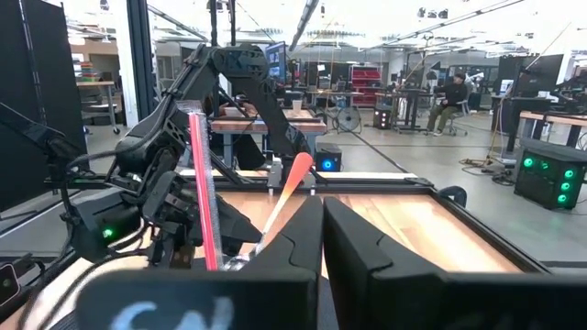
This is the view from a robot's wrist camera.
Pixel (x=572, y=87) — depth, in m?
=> about 2.62 m
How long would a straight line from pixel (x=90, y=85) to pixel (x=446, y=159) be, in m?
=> about 4.31 m
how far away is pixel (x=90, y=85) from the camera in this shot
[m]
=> about 3.52 m
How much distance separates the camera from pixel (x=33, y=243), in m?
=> about 1.71 m
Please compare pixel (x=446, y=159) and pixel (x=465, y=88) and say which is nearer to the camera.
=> pixel (x=446, y=159)
